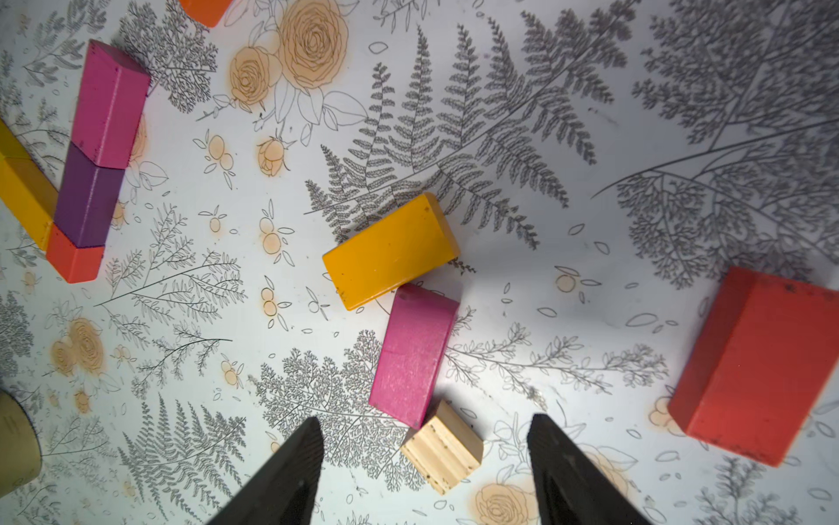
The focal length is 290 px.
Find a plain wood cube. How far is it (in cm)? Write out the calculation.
Position in the image: (443, 448)
Edges: (419, 472), (468, 425)
Size in pixels = √((468 − 419)² + (472 − 425)²) = 68 px
Physical size ≈ 3.2 cm
Distance from the camera = focal length × physical size ÷ size in pixels = 290 × 3.2 ÷ 68 = 13.6 cm
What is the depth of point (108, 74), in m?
0.166
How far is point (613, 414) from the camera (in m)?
0.129
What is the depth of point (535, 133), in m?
0.121
